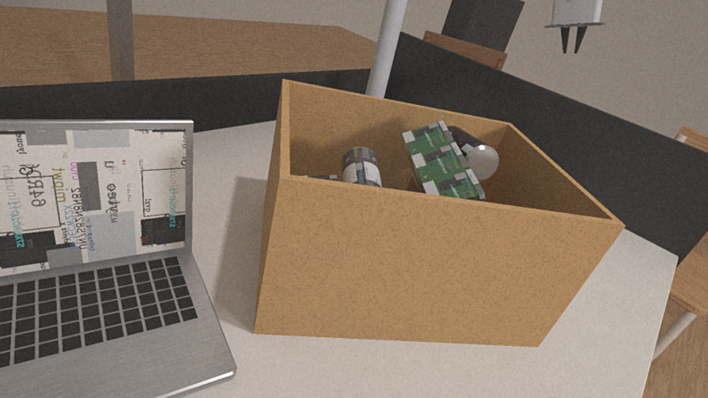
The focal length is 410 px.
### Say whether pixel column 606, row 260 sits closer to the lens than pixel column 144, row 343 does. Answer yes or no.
no

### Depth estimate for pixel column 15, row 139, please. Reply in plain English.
The depth of pixel column 15, row 139 is 406 mm.

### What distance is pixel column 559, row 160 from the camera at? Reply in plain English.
Pixel column 559, row 160 lies at roughly 1058 mm from the camera.

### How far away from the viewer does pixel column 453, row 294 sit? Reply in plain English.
Pixel column 453, row 294 has a depth from the camera of 506 mm.

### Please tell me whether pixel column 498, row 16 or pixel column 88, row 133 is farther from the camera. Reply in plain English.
As for pixel column 498, row 16 and pixel column 88, row 133, the farther away is pixel column 498, row 16.

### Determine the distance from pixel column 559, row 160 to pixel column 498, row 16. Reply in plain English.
As the crow flies, pixel column 559, row 160 to pixel column 498, row 16 is 1462 mm.

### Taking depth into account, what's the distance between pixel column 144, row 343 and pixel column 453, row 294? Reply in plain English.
Between pixel column 144, row 343 and pixel column 453, row 294, the distance is 352 mm.

